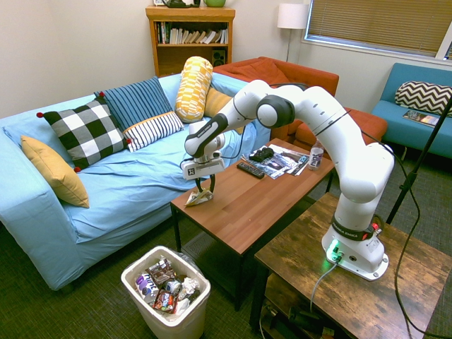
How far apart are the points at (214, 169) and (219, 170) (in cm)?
2.9
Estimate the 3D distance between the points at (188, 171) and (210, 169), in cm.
10.3
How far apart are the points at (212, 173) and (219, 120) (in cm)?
36.5
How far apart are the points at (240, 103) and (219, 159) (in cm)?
38.6
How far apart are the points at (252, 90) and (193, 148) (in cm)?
33.3
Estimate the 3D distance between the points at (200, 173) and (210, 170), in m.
0.05
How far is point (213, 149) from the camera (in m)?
1.15
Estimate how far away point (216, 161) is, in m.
1.30
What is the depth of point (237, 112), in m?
0.98
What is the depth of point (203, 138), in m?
1.06
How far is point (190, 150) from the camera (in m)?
1.11
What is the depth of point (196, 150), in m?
1.10
